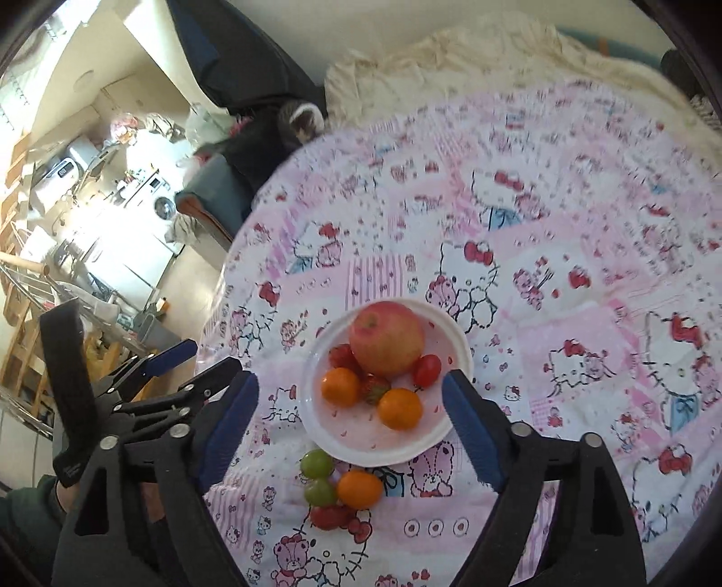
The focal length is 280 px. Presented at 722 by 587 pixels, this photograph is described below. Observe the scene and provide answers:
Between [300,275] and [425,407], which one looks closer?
[425,407]

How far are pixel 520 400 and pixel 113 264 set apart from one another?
2.742 metres

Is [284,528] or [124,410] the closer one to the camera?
[124,410]

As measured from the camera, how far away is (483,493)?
178 mm

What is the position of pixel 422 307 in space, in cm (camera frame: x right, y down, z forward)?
(8.4, 0.8, 31.7)

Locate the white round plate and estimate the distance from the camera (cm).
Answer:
(361, 445), 25.9 cm

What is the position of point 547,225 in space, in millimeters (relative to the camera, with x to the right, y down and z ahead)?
(262, -98, 291)

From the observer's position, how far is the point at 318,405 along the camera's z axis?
0.308m

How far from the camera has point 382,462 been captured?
0.741ft

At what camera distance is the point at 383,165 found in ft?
1.775

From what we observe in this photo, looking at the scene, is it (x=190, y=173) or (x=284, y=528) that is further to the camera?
(x=190, y=173)

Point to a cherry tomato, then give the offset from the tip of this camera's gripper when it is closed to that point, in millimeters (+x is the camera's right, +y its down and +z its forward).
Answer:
[427, 370], offset (78, 35, 141)

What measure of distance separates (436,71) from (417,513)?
1.406 metres

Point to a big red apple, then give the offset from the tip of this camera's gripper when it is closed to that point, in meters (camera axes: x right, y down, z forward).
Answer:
(387, 337), offset (0.035, 0.000, 0.134)

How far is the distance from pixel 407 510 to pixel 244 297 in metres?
0.406

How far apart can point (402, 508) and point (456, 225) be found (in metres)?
0.359

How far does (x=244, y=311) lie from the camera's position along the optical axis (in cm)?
44.7

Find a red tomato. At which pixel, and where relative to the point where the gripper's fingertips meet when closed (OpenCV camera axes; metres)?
[328, 517], offset (-0.021, 0.171, 0.077)

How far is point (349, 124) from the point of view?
33.43 inches

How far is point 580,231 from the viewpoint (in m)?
0.258

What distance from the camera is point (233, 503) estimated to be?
23.5cm
